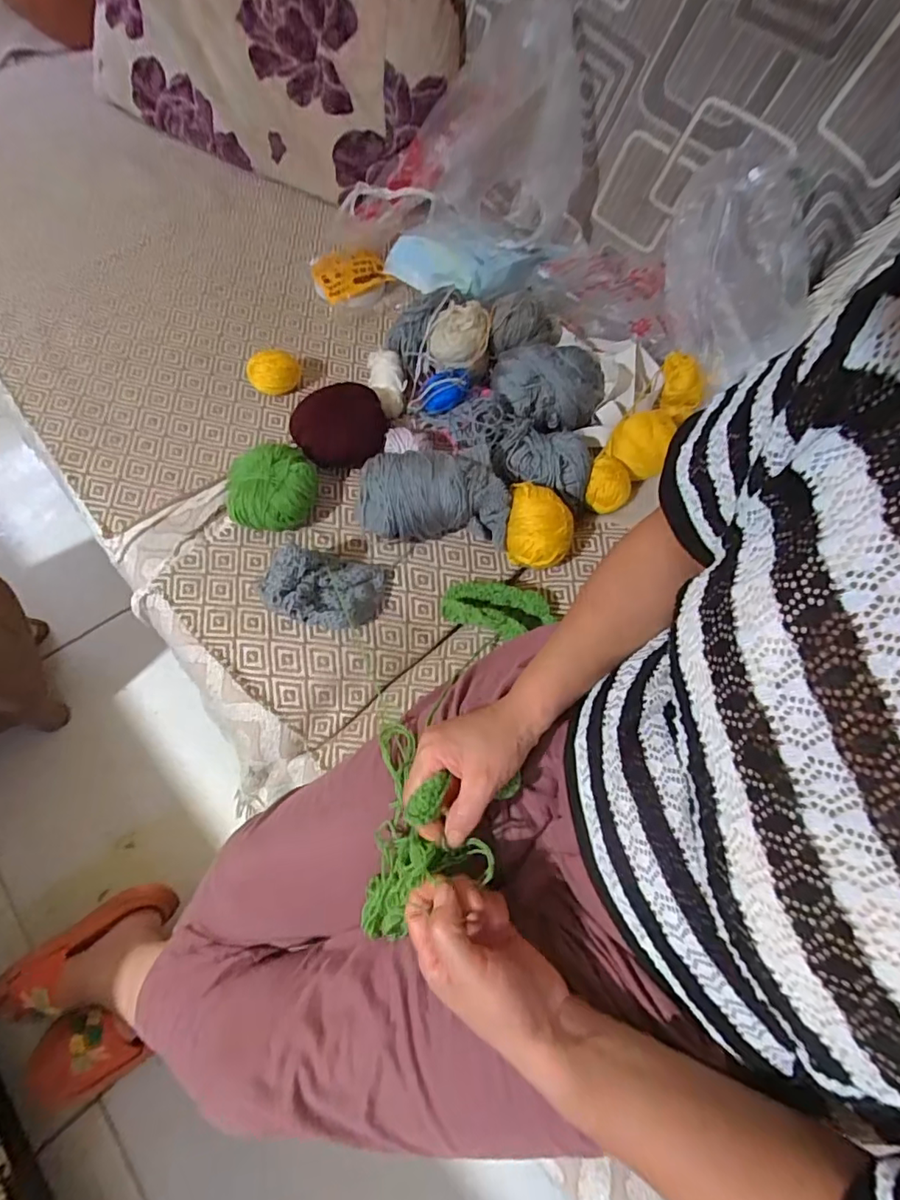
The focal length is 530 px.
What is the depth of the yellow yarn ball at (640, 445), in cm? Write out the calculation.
Edges: (670, 416), (623, 464)
Real size ≈ 8.0 cm
Apparent size = sqrt((670 - 623)^2 + (464 - 416)^2) = 67 px
Distance = focal length * real size / apparent size = 530 * 8.0 / 67 = 63.3 cm
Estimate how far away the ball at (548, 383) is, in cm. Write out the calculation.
Edges: (491, 386), (604, 386)
Real size ≈ 13.6 cm
Apparent size = 604 - 491 = 113 px
Distance = focal length * real size / apparent size = 530 * 13.6 / 113 = 63.8 cm
